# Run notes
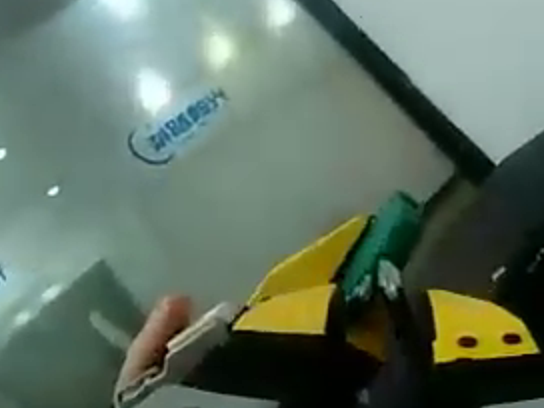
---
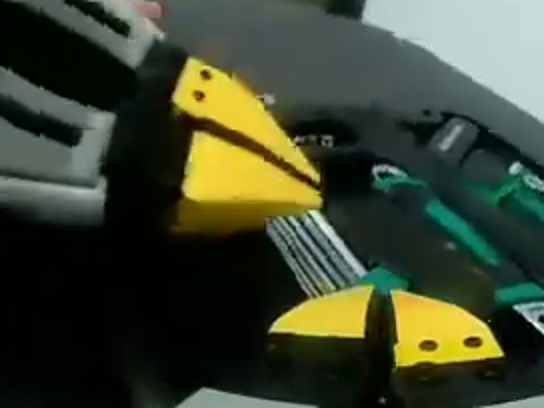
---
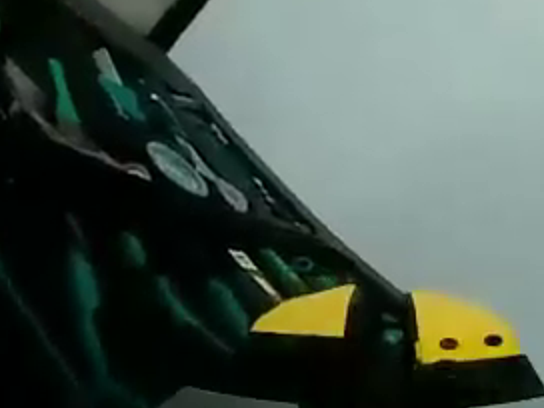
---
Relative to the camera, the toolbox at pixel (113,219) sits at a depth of 7.3 inches.
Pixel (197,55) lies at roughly 37.6 inches from the camera.
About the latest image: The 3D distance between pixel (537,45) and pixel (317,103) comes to 15.9 inches.
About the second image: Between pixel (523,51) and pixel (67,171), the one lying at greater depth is pixel (523,51).
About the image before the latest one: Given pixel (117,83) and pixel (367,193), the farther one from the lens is pixel (367,193).
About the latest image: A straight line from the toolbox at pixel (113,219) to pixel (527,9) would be 28.0 inches long.
